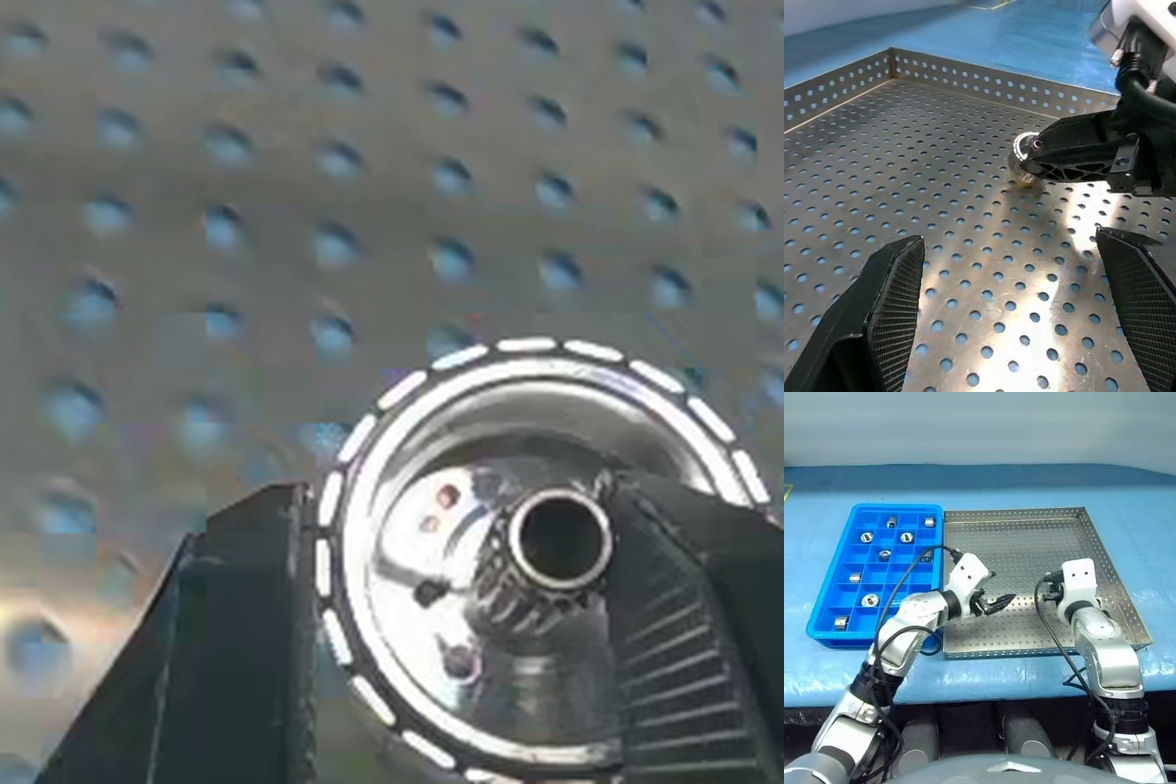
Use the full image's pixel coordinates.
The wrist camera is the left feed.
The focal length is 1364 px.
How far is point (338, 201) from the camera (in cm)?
20.4
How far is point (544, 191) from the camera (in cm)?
21.4
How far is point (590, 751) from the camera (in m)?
0.111
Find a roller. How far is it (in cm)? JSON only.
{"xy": [541, 562], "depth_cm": 10.8}
